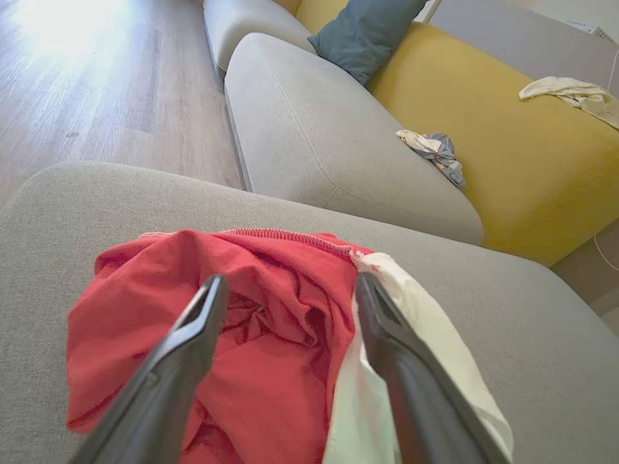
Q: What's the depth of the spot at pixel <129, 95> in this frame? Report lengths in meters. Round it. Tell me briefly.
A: The depth of the spot at pixel <129, 95> is 1.16 meters.
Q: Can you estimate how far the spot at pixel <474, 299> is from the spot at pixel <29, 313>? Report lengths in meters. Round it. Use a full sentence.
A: The spot at pixel <29, 313> and the spot at pixel <474, 299> sit about 0.54 meters from each other.
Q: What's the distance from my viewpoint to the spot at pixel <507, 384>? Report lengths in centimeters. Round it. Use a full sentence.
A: The range from the camera to the spot at pixel <507, 384> is 40 centimeters.
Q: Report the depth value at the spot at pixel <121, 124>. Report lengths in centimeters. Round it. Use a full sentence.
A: The camera is separated from the spot at pixel <121, 124> by 101 centimeters.
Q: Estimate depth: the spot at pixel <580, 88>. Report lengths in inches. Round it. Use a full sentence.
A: The spot at pixel <580, 88> lies at roughly 35 inches from the camera.
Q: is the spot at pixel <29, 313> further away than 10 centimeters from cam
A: Yes
